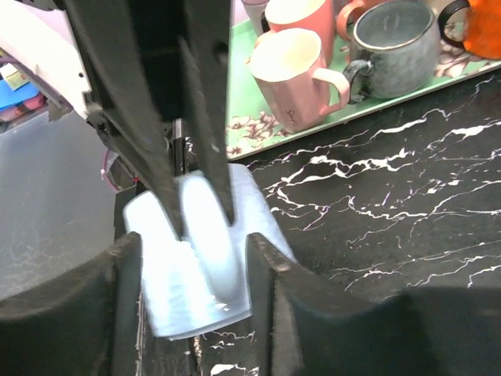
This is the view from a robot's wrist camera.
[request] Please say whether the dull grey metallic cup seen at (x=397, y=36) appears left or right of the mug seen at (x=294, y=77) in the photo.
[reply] right
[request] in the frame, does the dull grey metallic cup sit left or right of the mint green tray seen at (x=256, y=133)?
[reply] right
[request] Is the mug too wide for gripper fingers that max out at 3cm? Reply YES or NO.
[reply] YES
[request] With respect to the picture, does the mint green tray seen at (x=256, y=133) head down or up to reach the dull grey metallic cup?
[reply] up
